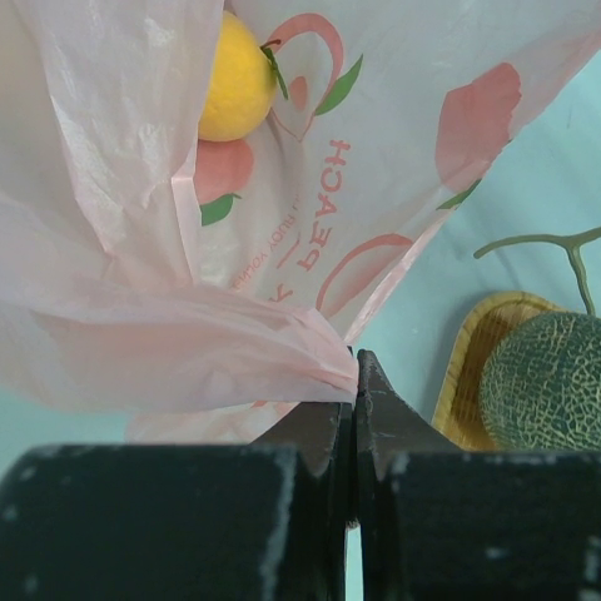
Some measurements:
- how long the yellow fruit in real life
Use inches.
- 2.6 inches or so.
- Let me know the depth of the yellow fruit. Use inches.
- It's about 11.8 inches away.
- Could you estimate how far the melon is from the camera, in inches?
- Depth: 10.8 inches.
